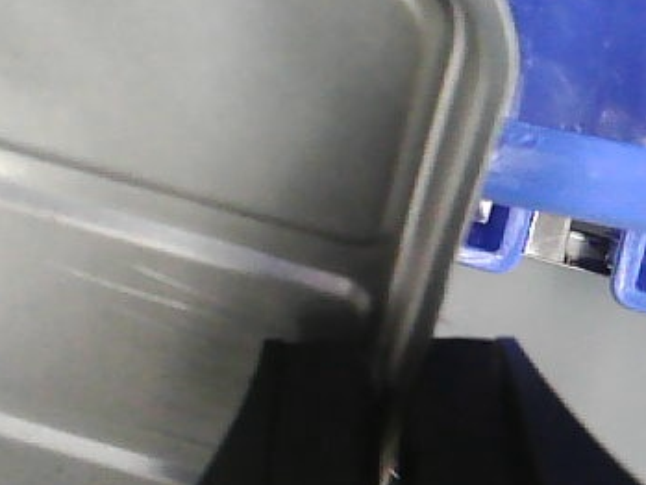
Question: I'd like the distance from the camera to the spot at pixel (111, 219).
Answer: Roughly 0.131 m

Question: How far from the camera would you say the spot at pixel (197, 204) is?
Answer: Roughly 0.126 m

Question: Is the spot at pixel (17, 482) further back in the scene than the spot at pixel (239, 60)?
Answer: Yes

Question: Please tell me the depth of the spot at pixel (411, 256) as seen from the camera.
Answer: Roughly 0.114 m

